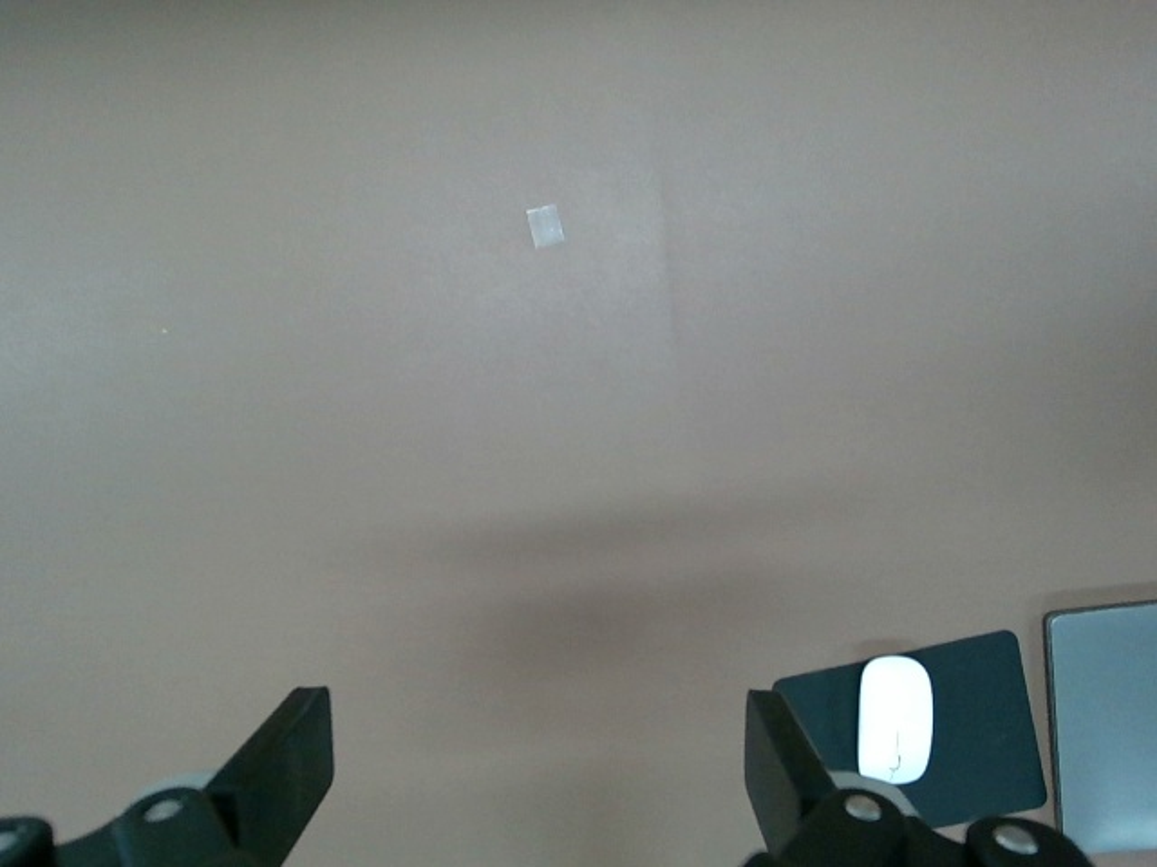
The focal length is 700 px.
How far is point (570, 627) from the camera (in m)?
0.592
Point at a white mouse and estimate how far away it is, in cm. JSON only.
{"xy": [893, 681], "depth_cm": 56.7}
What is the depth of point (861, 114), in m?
0.533
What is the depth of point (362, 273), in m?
0.565
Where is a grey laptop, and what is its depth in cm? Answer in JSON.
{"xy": [1103, 649], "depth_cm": 56.7}
